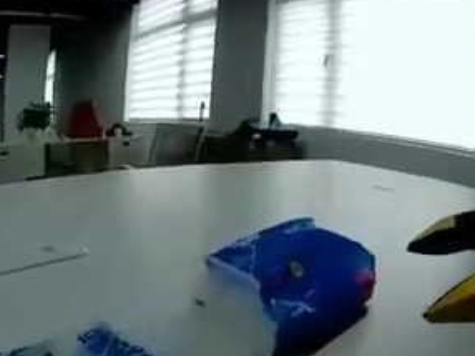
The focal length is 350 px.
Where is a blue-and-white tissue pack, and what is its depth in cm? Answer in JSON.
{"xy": [293, 283], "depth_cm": 25.4}
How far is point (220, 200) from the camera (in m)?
0.71
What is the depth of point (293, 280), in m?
0.26
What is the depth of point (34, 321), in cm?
23.8
